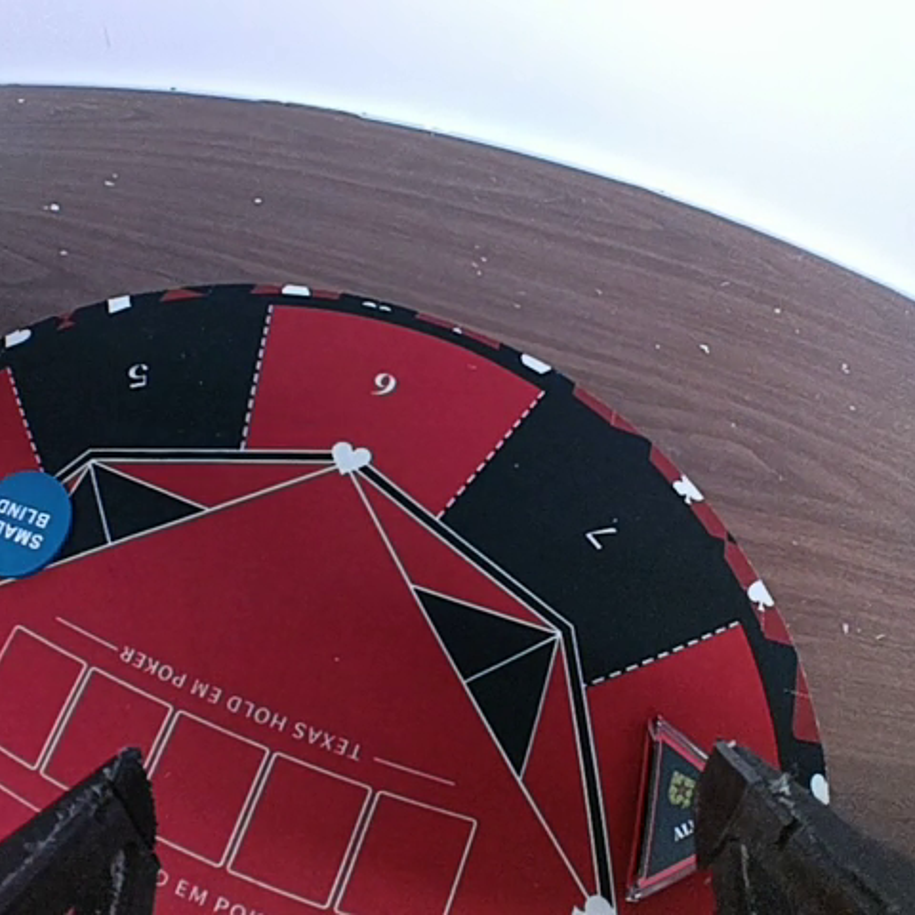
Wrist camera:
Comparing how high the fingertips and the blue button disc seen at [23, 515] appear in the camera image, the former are lower.
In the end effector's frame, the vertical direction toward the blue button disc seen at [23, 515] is down.
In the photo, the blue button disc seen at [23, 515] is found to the left of the gripper.
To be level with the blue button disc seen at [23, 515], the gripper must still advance 13.8 centimeters.
